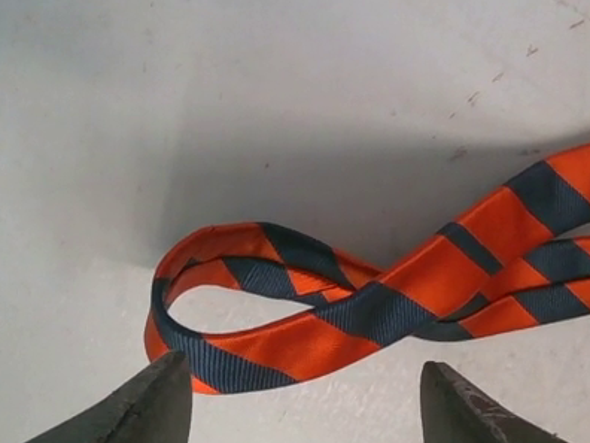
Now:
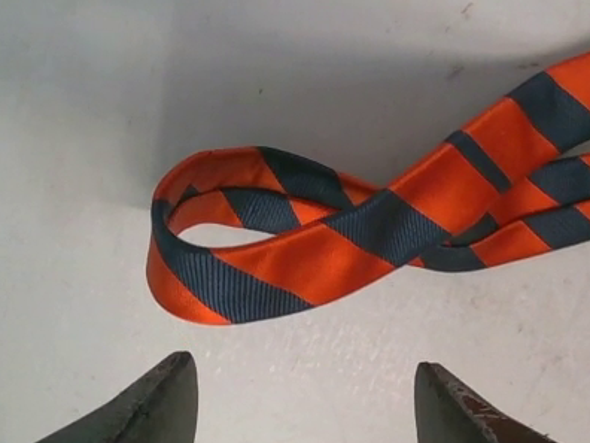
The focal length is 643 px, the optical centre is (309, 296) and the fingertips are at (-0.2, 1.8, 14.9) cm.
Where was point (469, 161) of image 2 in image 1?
[462, 250]
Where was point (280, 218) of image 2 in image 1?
[277, 285]
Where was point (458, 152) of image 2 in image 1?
[450, 243]
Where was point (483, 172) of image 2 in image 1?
[475, 259]
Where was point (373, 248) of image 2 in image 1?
[360, 332]
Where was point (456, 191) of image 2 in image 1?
[446, 280]
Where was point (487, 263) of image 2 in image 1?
[476, 335]
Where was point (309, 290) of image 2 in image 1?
[296, 368]
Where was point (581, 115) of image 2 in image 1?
[577, 202]
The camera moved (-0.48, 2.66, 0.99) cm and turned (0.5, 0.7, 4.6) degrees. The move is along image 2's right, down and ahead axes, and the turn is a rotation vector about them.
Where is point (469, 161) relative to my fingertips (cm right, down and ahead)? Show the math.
In image 1: (462, 250)
Lens distortion: small
With the camera's turn undone = (462, 250) rotated by (-0.5, -0.7, -4.6) degrees = (450, 244)
Parallax in y = 244 - 161 = 83 px
Pixels from centre = 244 - 296 = -52 px
Depth = (focal length · move down - pixels from centre · move ahead) / parallax = (643 · 2.66 - (-52) · 0.99) / 83 = (1710.38 - (-51.48)) / 83 = 1761.86 / 83 = 21.2 cm
Right of the camera = (x - centre x) · depth / focal length = (469 - 309) · 21.2 / 643 = 5.3 cm
Down from the camera = (y - centre y) · depth / focal length = (161 - 296) · 21.2 / 643 = -4.5 cm
From the fingertips = (right, down, depth) - fingertips = (5.3, -4.5, 21.2) - (-0.2, 1.8, 14.9) = (5.5, -6.3, 6.3) cm
Is that point where the fingertips would close? no
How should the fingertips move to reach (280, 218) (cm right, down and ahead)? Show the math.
In image 1: (277, 285)
Lens distortion: small
With the camera's turn undone = (277, 285) rotated by (-0.5, -0.7, -4.6) degrees = (269, 294)
Parallax in y = 294 - 218 = 76 px
Pixels from centre = 294 - 296 = -2 px
Depth = (focal length · move down - pixels from centre · move ahead) / parallax = (643 · 2.66 - (-2) · 0.99) / 76 = (1710.38 - (-1.98)) / 76 = 1712.36 / 76 = 22.5 cm
Right of the camera = (x - centre x) · depth / focal length = (280 - 309) · 22.5 / 643 = -1.0 cm
Down from the camera = (y - centre y) · depth / focal length = (218 - 296) · 22.5 / 643 = -2.7 cm
From the fingertips = (right, down, depth) - fingertips = (-1.0, -2.7, 22.5) - (-0.2, 1.8, 14.9) = (-0.8, -4.5, 7.6) cm
Is that point where the fingertips would close? no
